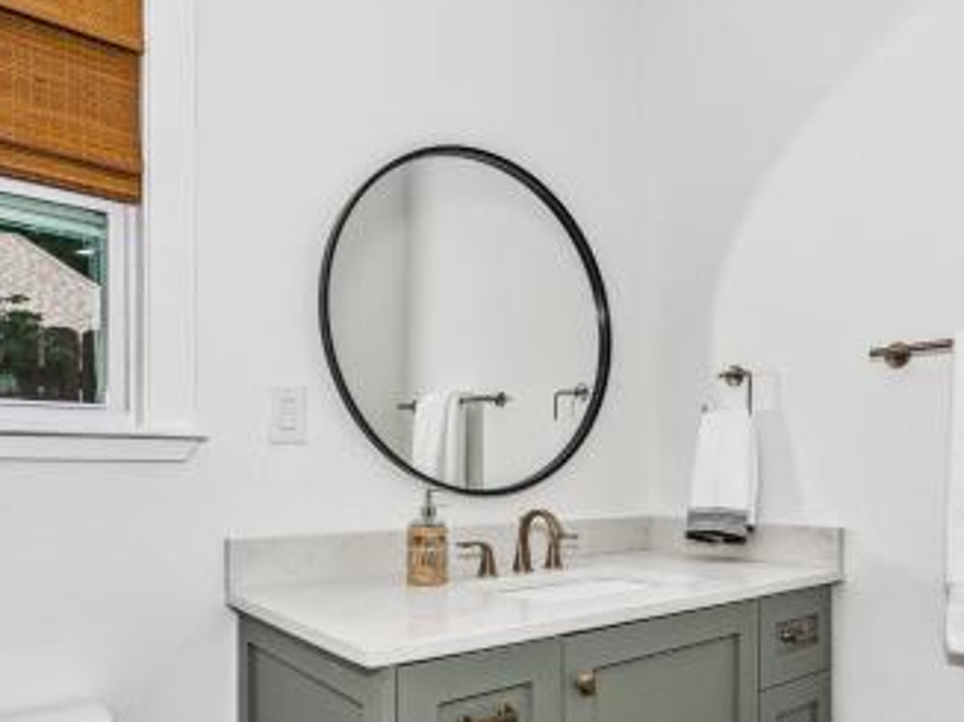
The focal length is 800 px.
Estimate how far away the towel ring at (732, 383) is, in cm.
197.9
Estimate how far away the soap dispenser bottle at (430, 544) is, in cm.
159.7
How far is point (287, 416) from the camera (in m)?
1.58
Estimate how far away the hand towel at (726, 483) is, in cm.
188.6
